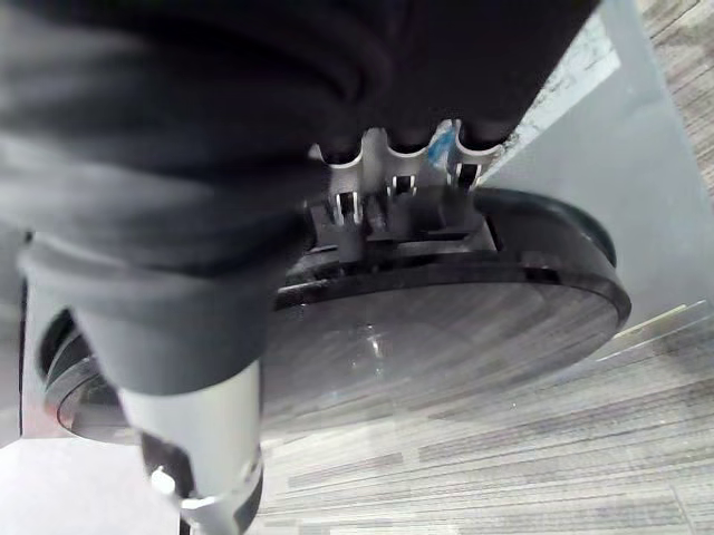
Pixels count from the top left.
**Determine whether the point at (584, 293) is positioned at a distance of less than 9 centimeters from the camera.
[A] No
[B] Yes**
A

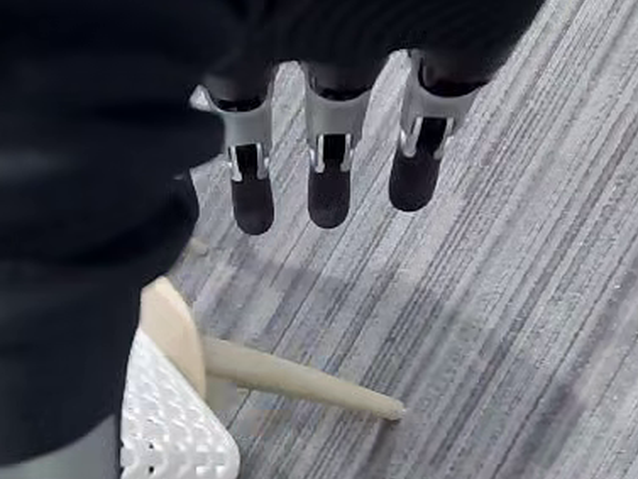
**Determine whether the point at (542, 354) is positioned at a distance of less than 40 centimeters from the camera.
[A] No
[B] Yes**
A

